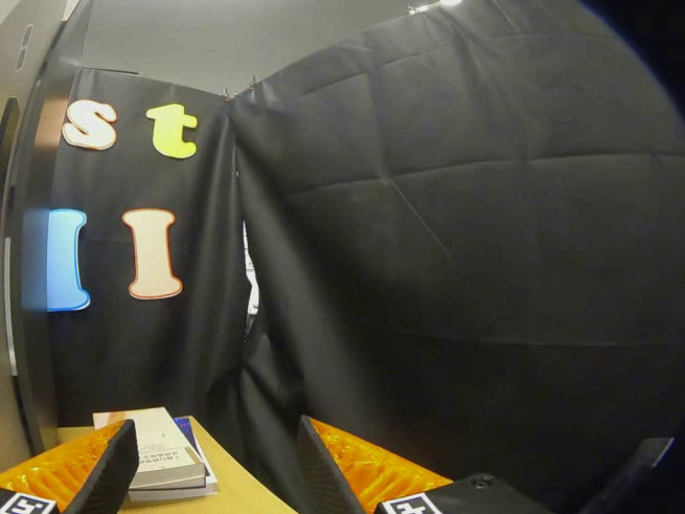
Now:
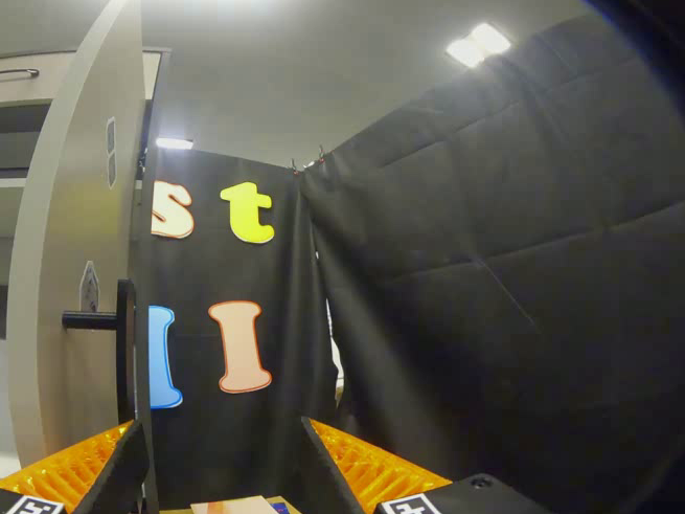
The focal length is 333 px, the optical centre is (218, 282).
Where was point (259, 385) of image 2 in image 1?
[169, 293]
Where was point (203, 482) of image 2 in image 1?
[107, 390]
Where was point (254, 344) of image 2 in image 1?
[166, 252]
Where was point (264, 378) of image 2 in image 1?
[174, 286]
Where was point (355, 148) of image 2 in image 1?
[283, 77]
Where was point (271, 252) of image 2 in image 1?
[191, 167]
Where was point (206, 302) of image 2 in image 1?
[120, 208]
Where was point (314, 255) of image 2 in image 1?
[234, 173]
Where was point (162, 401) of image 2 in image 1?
[66, 303]
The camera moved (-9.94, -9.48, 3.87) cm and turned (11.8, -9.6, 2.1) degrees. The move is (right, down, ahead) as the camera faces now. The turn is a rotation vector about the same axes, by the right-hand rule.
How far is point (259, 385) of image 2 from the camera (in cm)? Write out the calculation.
In image 1: (169, 293)
Lens distortion: too large to triangulate
Estimated depth: about 93.1 cm
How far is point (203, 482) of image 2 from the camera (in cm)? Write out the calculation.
In image 1: (107, 390)
Lens distortion: too large to triangulate
Estimated depth: about 78.7 cm
